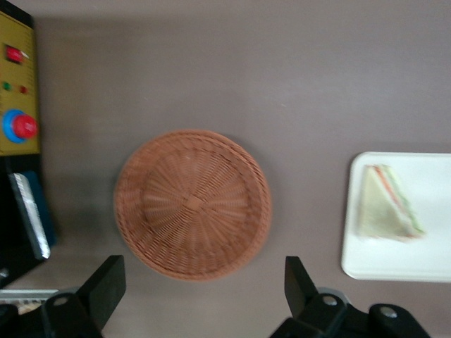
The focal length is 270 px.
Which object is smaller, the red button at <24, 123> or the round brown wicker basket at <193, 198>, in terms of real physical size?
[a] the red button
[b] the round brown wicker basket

a

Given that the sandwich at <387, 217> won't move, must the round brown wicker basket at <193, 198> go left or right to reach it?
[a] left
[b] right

b

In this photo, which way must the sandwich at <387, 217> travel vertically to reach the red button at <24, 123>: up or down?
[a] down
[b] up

b

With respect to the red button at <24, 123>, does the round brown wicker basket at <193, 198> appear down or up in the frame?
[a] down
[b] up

a

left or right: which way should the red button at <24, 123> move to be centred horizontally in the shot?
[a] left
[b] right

b

